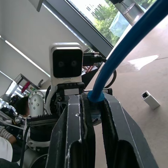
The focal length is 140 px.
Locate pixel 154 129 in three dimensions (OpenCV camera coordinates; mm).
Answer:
(124, 80, 249)

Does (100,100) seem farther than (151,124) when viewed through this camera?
No

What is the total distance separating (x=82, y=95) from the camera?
0.088m

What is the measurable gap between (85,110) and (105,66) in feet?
0.084

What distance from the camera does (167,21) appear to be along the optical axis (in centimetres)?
46.7

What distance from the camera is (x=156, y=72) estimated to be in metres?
0.341

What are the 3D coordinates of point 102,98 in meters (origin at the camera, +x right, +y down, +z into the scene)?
(0.011, 0.009, 0.083)

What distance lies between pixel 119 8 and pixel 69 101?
55.7cm

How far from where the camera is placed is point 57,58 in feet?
0.598

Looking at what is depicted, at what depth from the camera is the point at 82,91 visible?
18.4 centimetres

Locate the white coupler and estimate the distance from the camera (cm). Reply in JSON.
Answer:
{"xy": [149, 100], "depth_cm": 27.3}

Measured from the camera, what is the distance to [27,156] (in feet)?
0.850

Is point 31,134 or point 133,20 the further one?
point 133,20

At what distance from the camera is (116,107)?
74 mm

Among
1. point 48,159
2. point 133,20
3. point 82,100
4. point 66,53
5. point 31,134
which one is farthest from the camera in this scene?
point 133,20

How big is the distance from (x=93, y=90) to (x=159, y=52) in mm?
376

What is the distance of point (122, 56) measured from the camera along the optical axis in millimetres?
61

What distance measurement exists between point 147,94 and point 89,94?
0.238m
